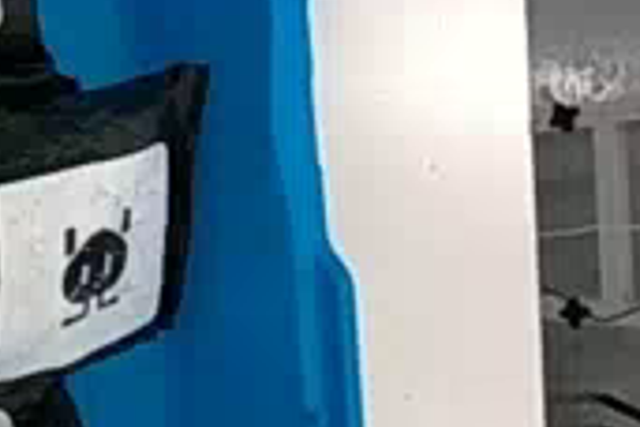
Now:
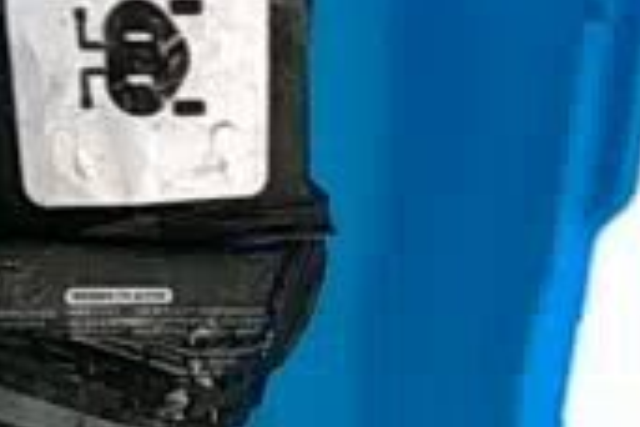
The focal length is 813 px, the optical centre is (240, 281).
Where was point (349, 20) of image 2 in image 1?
out of view
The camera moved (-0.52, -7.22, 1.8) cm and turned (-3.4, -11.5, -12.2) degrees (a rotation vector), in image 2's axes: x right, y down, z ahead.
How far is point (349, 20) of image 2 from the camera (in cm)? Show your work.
Match in image 1: out of view, so can't triangulate
Depth by eye ≈ 22.9 cm
